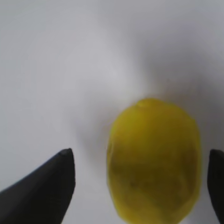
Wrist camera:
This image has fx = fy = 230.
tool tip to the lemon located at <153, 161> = 0.6 inches
